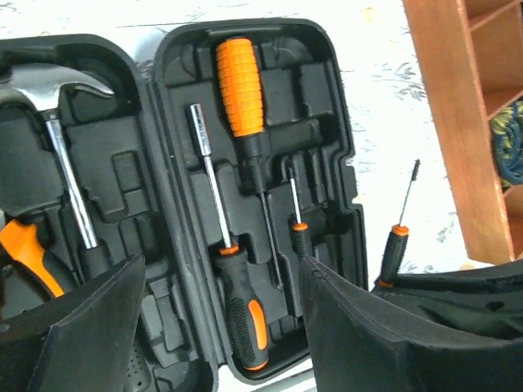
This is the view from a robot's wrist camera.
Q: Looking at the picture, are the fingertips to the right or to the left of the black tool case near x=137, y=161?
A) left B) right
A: B) right
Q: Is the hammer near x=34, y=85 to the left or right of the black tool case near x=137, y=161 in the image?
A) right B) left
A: B) left
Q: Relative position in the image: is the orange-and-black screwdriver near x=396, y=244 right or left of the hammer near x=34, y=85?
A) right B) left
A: A) right
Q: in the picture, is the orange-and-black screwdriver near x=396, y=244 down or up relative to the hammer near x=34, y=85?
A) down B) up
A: A) down
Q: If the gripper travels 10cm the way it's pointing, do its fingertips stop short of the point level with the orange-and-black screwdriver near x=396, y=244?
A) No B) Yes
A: A) No
